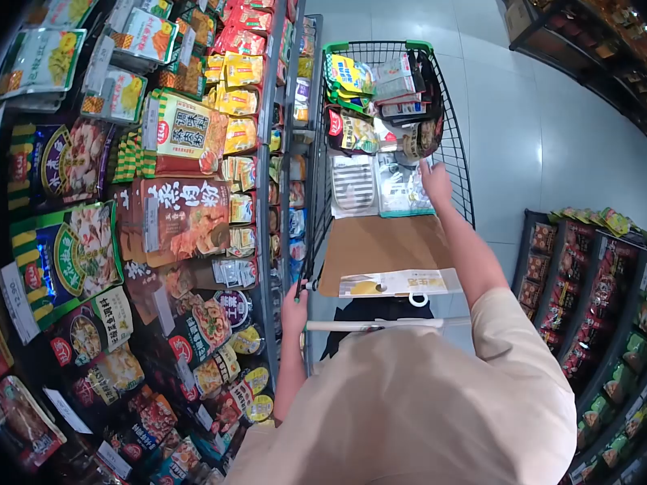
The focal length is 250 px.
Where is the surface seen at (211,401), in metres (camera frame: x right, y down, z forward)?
(-0.388, 0.541, 0.657)

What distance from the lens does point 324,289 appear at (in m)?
0.59

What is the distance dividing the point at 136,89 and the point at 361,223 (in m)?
0.80

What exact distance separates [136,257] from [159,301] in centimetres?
13.4

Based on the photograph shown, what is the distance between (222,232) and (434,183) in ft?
1.77

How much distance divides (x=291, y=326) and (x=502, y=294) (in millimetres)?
458

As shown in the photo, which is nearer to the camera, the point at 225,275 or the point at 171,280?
the point at 171,280

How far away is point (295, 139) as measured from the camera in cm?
120.6

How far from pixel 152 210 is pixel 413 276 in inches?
23.08

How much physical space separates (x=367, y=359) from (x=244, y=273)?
62.1 centimetres

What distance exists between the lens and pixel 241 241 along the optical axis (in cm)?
85.1

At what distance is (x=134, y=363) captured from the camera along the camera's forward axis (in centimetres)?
46.9

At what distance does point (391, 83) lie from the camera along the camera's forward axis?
67.2 centimetres

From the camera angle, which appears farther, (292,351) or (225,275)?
(225,275)

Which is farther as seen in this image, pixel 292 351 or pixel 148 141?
pixel 292 351

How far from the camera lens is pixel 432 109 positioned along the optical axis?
2.095 ft

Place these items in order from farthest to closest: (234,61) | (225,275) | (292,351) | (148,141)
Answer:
1. (225,275)
2. (234,61)
3. (292,351)
4. (148,141)

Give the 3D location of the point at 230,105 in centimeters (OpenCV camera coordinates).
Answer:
(-31.6, -45.6, 69.8)

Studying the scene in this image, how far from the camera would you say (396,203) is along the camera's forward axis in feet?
2.84

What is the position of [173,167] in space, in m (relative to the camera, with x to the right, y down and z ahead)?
(-0.329, -0.163, 0.456)

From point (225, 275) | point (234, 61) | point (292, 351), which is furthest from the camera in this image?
point (225, 275)

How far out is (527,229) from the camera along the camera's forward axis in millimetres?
1165

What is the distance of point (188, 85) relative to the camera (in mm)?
502
